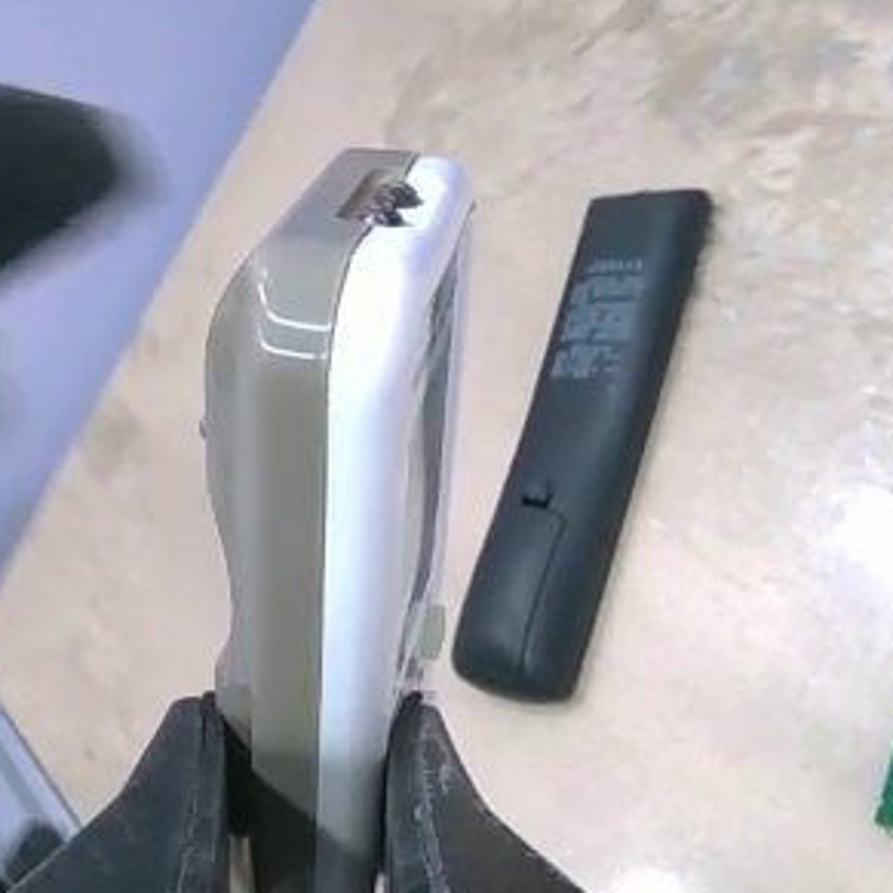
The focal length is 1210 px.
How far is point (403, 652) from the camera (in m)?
0.122
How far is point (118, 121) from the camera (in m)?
0.631
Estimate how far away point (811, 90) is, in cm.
40.2
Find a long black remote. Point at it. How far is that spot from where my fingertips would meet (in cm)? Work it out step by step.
Where the fingertips would meet: at (313, 731), depth ≈ 14.9 cm
Long black remote: at (535, 590), depth ≈ 39.9 cm
Forward = object depth - fingertip depth = 39.9 - 14.9 = 25.0 cm
Right of the fingertips ≈ 7.1 cm
Down from the fingertips ≈ -1.6 cm
Distance = sqrt(forward^2 + right^2 + down^2) = sqrt(25.0^2 + 7.1^2 + (-1.6)^2) = 26.0 cm
